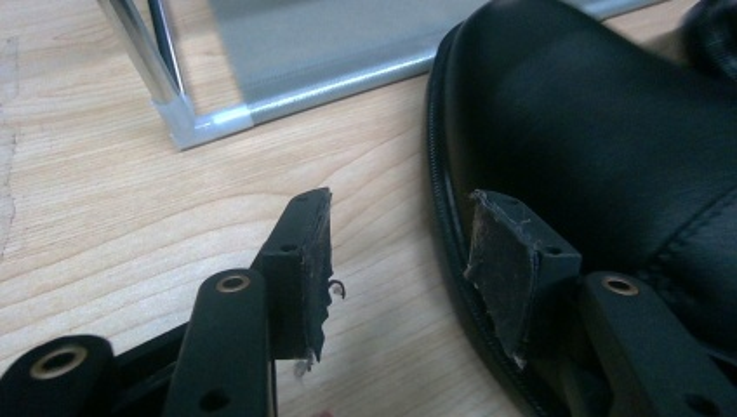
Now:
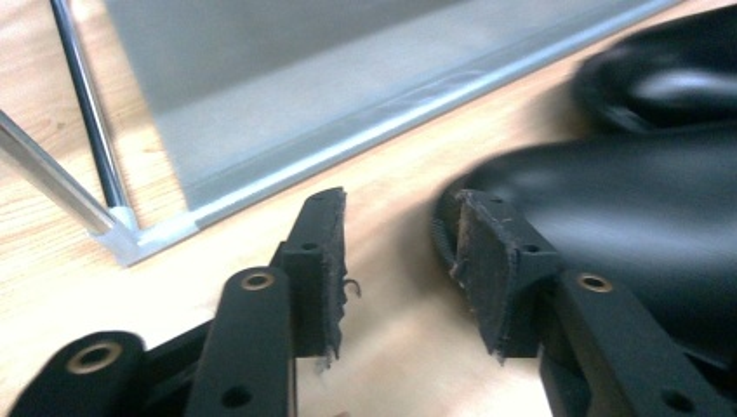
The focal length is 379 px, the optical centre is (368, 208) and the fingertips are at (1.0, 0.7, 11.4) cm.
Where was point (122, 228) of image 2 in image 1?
[183, 105]
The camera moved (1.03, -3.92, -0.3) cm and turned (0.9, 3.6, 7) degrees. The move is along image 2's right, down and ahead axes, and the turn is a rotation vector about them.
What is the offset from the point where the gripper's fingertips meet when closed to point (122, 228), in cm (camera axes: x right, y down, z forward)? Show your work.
In image 1: (183, 105)
Lens distortion: small
Corrected for the turn = (183, 105) rotated by (-0.9, -3.6, -7) degrees = (142, 133)
Shift in y = 133 - 228 = -95 px
Pixels from centre = 133 - 208 = -75 px
Depth = (focal length × move down - pixels from centre × move ahead) / shift = (379 × (-3.92) - (-75) × (-0.3)) / (-95) = (-1485.68 - 22.5) / (-95) = -1508.18 / (-95) = 15.9 cm
Right of the camera = (x - centre x) × depth / focal length = (122 - 368) × 15.9 / 379 = -10.3 cm
Down from the camera = (y - centre y) × depth / focal length = (228 - 208) × 15.9 / 379 = 0.8 cm
Offset = (right, down, depth) - fingertips = (-10.3, 0.8, 15.9) - (1.0, 0.7, 11.4) = (-11.3, 0.1, 4.5) cm
Between the fingers? no
